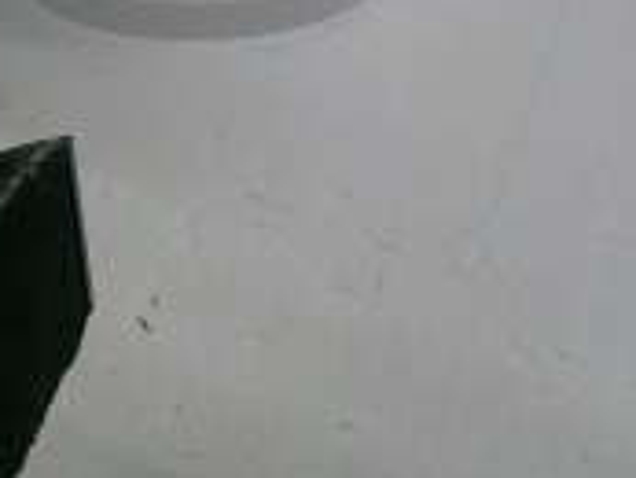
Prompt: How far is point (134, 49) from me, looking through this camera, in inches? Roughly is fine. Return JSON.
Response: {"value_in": 11}

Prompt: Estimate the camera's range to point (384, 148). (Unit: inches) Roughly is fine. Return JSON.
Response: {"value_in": 10}

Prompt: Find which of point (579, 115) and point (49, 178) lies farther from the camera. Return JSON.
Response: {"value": "point (579, 115)"}

